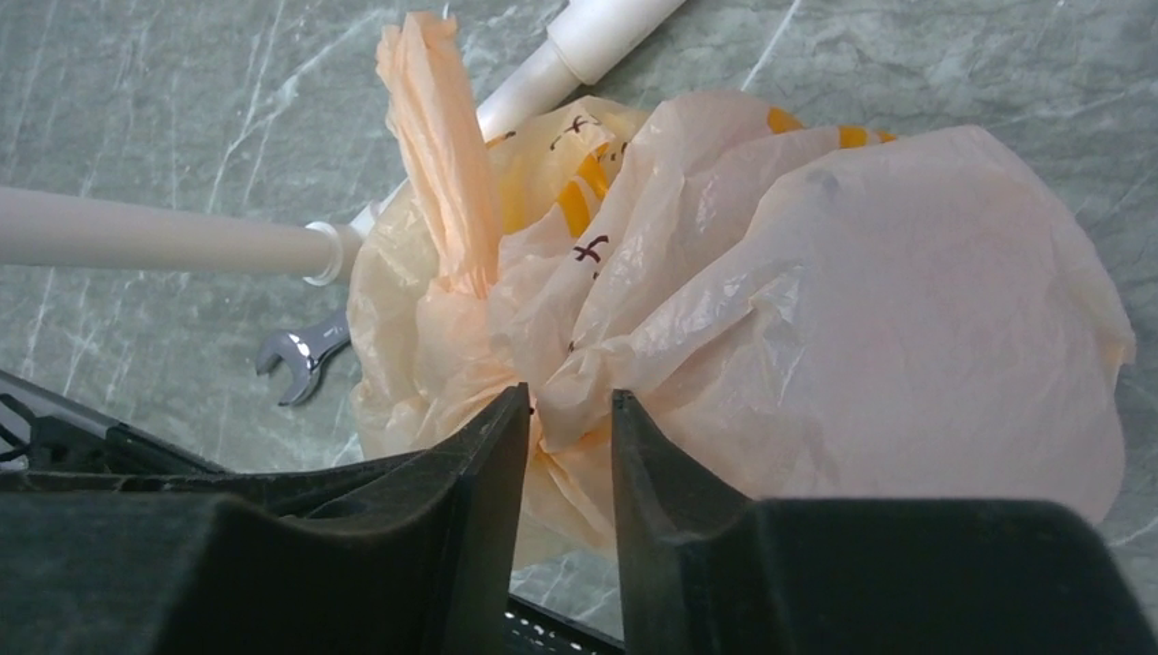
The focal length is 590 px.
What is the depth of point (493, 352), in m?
0.169
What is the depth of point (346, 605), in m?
0.049
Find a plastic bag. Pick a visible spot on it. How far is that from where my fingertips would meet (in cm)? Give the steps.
Where the fingertips would meet: at (567, 399), depth ~ 14.9 cm
Plastic bag: at (845, 306), depth ~ 13.6 cm
Forward = object depth - fingertip depth = 13.6 - 14.9 = -1.3 cm
Right of the fingertips ~ 6.5 cm
Down from the fingertips ~ -2.3 cm
Straight-line distance = sqrt(forward**2 + right**2 + down**2) = sqrt((-1.3)**2 + 6.5**2 + (-2.3)**2) = 7.0 cm
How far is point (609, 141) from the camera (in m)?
0.211
